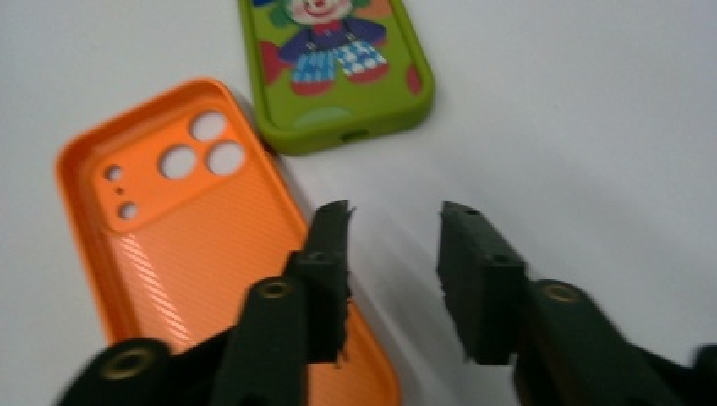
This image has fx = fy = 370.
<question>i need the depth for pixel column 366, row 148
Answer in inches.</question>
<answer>6.0 in, roughly.</answer>
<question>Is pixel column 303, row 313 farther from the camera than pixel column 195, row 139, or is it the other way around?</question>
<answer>Farther: pixel column 195, row 139</answer>
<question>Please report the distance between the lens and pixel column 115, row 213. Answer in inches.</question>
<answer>5.8 in.</answer>
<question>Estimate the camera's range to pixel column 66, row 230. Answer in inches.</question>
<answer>The camera is 5.9 in from pixel column 66, row 230.</answer>
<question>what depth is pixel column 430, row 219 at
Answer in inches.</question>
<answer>Approximately 5.4 in.</answer>
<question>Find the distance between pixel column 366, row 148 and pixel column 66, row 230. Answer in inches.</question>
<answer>Just about 5.1 in.</answer>
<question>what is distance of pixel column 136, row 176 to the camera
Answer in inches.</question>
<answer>The camera is 6.0 in from pixel column 136, row 176.</answer>
